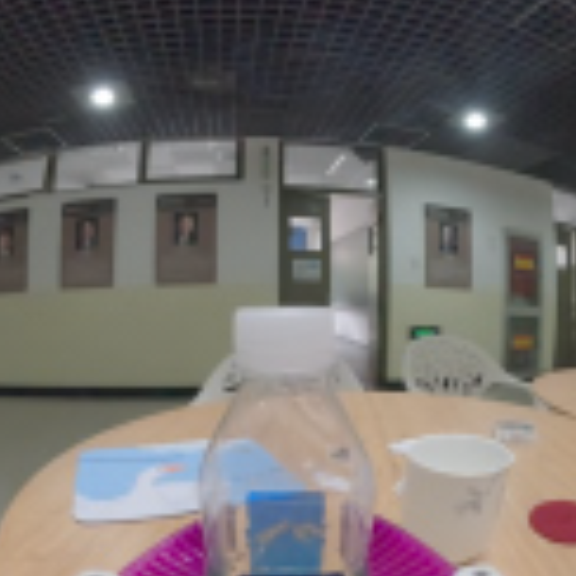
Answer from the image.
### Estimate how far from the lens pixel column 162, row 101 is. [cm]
288.4 centimeters.

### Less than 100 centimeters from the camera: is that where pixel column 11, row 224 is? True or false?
False.

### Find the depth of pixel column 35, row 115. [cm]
262.2 centimeters.

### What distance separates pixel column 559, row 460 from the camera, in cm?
45.6 centimeters.

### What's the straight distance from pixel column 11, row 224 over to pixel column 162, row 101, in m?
2.080 meters.

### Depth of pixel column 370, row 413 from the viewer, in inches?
29.4 inches.

